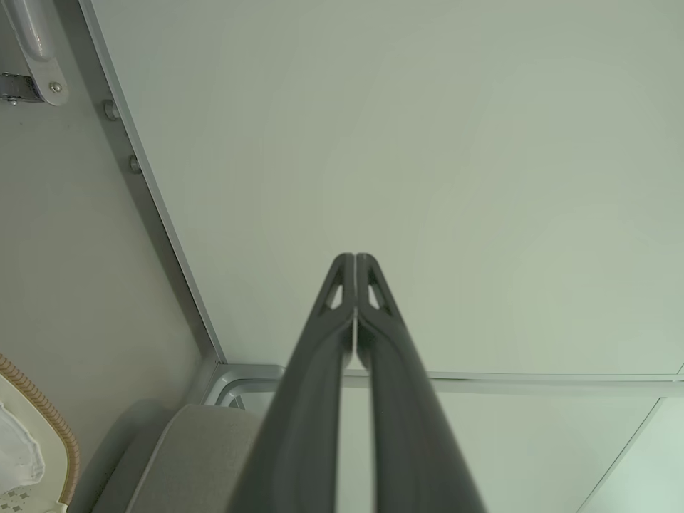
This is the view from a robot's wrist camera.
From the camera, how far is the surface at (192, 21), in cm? Somewhere near 49 centimeters.
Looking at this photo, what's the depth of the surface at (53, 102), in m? Approximately 0.45 meters.
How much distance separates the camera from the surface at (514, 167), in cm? Somewhere near 56 centimeters.
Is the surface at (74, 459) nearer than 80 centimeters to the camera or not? yep
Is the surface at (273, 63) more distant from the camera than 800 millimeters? nope
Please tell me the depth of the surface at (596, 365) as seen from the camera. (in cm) Maybe 81 centimeters.
